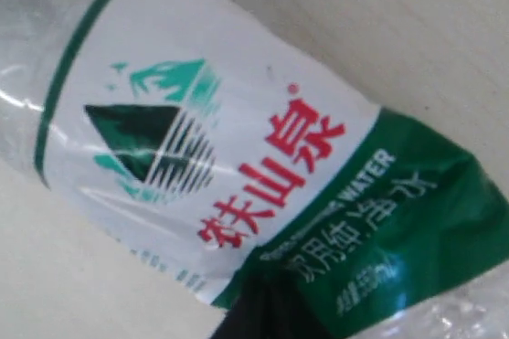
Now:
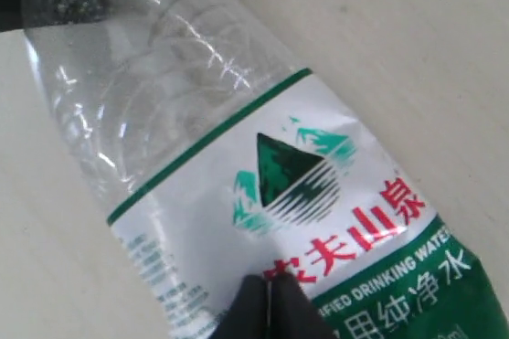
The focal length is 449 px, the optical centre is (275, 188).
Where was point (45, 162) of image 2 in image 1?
out of view
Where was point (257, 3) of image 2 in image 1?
out of view
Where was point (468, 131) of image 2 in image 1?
[503, 4]
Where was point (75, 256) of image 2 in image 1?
[18, 245]
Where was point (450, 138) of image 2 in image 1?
[474, 22]
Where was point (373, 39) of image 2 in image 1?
out of view
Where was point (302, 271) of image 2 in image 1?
moved
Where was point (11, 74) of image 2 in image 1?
out of view
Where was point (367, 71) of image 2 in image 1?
out of view
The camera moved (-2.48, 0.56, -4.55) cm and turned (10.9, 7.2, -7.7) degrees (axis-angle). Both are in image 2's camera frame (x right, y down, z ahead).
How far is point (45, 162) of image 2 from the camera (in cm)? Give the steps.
In image 1: out of view, so can't triangulate
Depth by eye ~ 17.3 cm
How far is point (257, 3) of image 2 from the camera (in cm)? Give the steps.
In image 1: out of view, so can't triangulate
Depth by eye ~ 15.0 cm
